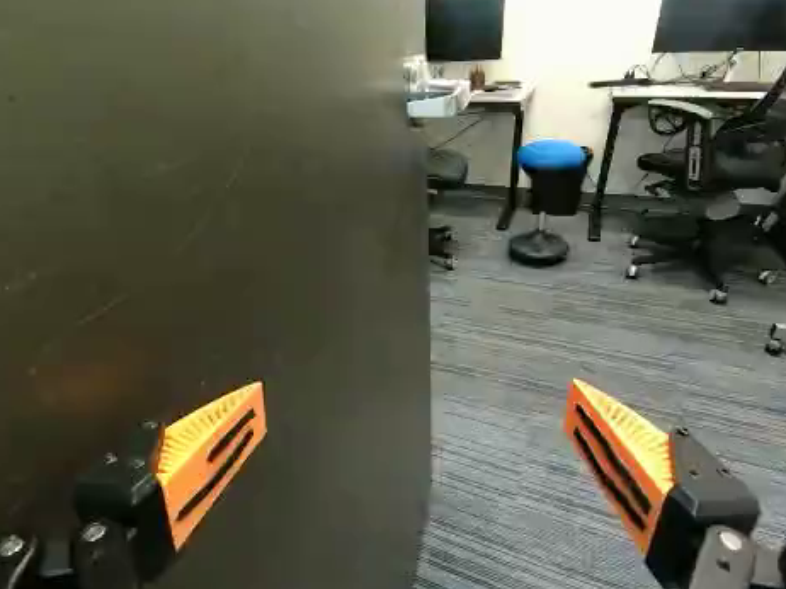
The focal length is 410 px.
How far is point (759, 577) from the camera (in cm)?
9.8
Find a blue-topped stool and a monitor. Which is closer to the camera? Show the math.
Blue-topped stool: at (553, 164), depth ≈ 181.6 cm
Monitor: at (463, 17), depth ≈ 233.4 cm
Comparison: 181.6 < 233.4
Closer: blue-topped stool
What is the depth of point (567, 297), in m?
1.885
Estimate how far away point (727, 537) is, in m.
0.104
